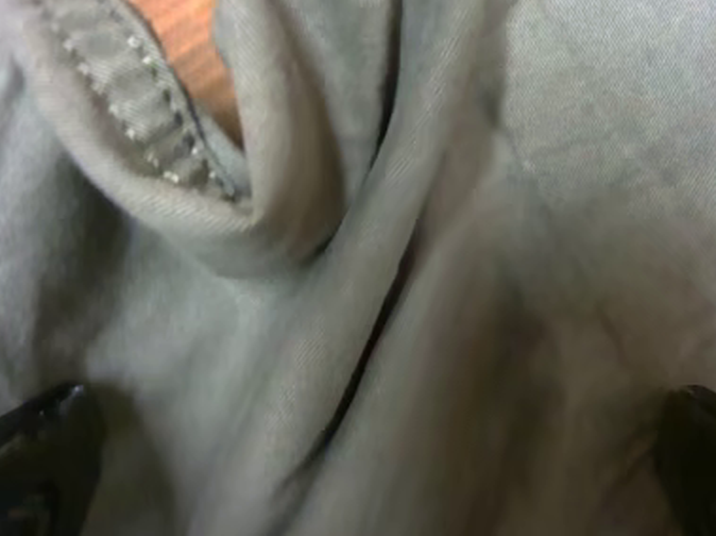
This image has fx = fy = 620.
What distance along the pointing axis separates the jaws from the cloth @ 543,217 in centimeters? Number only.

2

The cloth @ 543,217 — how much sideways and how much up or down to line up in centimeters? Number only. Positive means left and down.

(-3, -2)

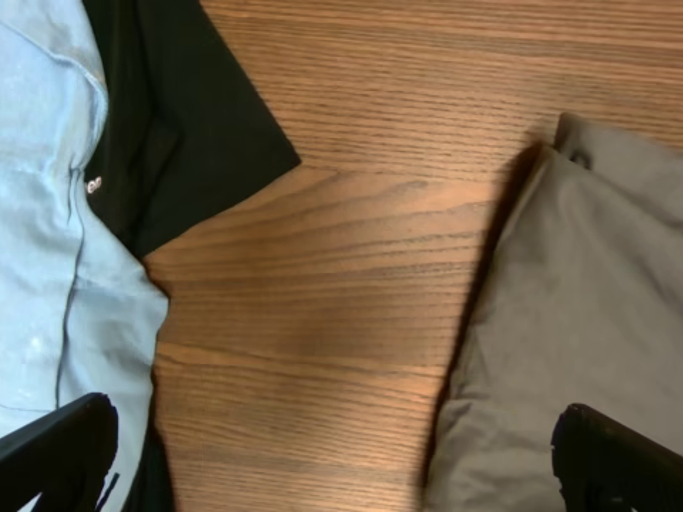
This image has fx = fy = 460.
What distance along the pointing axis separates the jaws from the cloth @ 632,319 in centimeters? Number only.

18

